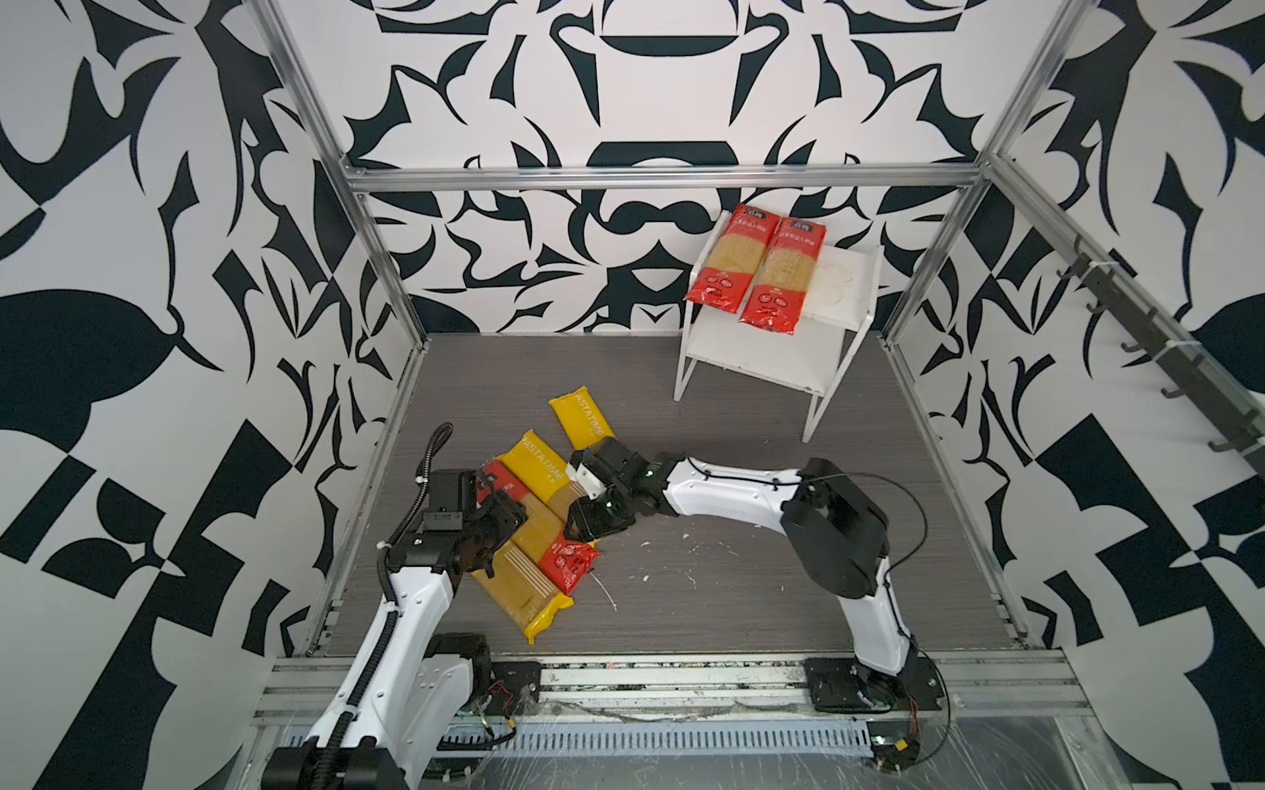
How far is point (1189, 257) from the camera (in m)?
0.613
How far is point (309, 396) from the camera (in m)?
0.879
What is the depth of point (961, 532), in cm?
92.8
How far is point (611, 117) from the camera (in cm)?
89.3
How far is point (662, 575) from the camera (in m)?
0.873
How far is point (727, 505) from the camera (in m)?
0.602
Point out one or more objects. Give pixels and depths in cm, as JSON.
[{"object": "white cable duct", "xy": [642, 738], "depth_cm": 71.9}, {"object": "aluminium front rail", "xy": [1014, 684], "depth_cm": 76.9}]
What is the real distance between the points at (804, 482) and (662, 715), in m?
0.446
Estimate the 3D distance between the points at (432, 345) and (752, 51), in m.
0.945
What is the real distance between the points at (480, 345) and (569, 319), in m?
0.245
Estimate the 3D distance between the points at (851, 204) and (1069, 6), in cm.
39.9
